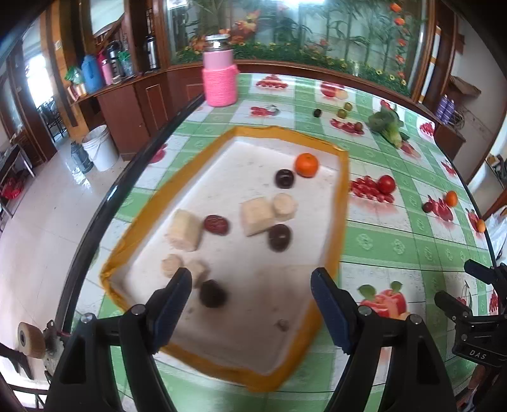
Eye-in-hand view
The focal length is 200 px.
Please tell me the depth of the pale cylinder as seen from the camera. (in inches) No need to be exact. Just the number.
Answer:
7
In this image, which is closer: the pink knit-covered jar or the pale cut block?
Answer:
pale cut block
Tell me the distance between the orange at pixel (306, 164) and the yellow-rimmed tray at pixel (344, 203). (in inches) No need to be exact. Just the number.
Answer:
3
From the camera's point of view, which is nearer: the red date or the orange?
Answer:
red date
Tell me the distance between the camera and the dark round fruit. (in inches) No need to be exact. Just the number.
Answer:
9
